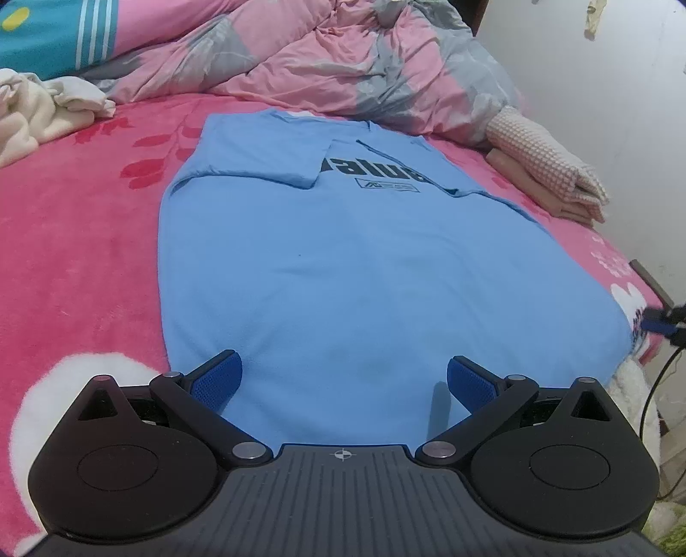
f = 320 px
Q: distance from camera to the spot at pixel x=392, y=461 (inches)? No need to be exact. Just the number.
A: 2
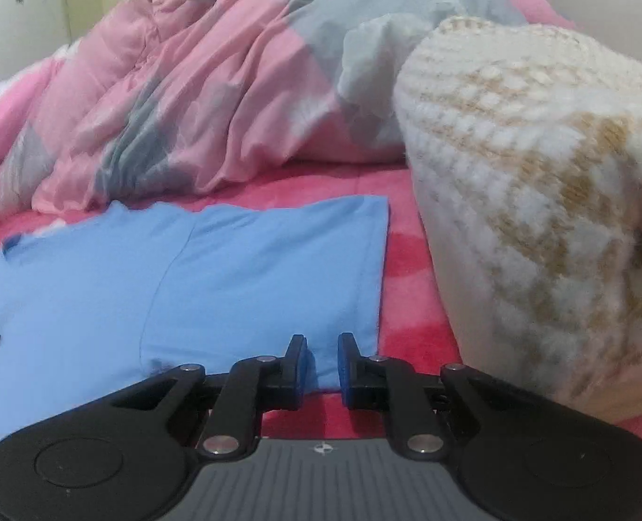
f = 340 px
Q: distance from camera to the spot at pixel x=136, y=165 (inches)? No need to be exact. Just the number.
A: 14
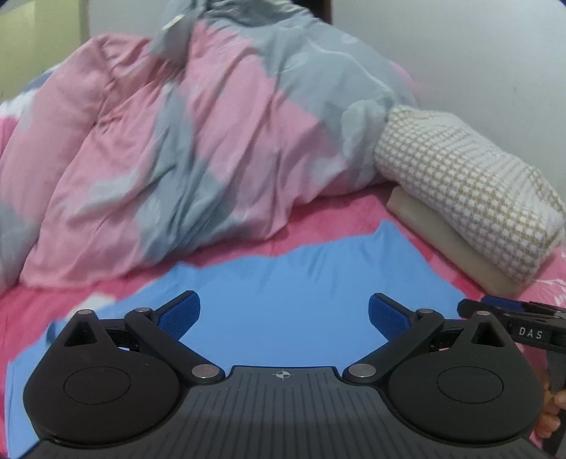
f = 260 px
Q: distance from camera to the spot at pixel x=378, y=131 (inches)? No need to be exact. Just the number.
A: 15
